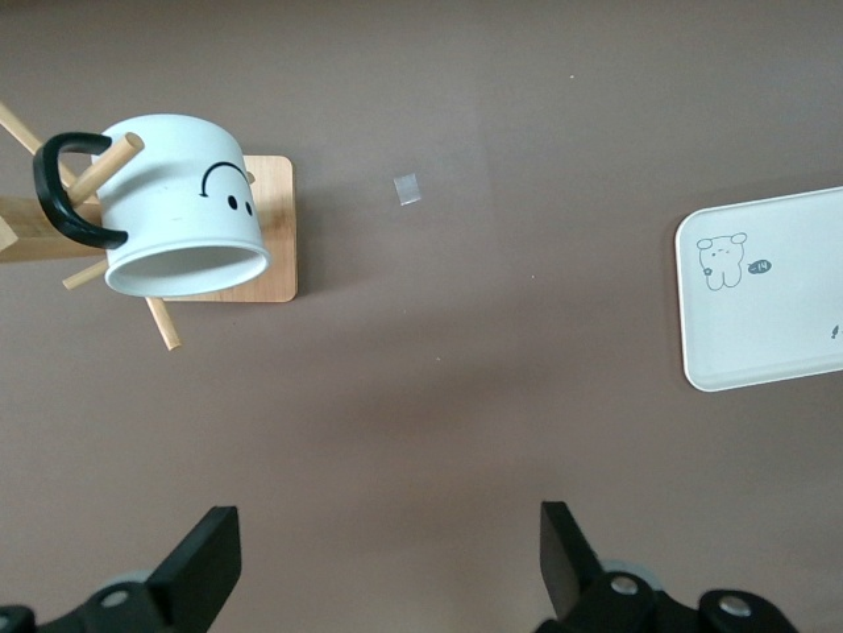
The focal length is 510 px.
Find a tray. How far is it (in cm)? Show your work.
Location: (759, 264)
Endpoints: (757, 201), (770, 381)
Apparent span = √((770 − 757)² + (381 − 201)²) = 180 px
Real span ≈ 21.8 cm
Depth = focal length × real span / apparent span = 510 × 21.8 / 180 = 61.8 cm
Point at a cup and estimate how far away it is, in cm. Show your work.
Location: (179, 231)
Endpoints: (60, 230), (249, 187)
Apparent span = √((249 − 60)² + (230 − 187)²) = 194 px
Real span ≈ 10.1 cm
Depth = focal length × real span / apparent span = 510 × 10.1 / 194 = 26.6 cm
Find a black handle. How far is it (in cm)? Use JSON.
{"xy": [54, 198], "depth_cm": 24.3}
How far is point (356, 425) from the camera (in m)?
0.614
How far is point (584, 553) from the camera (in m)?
0.118
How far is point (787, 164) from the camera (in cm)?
57.8
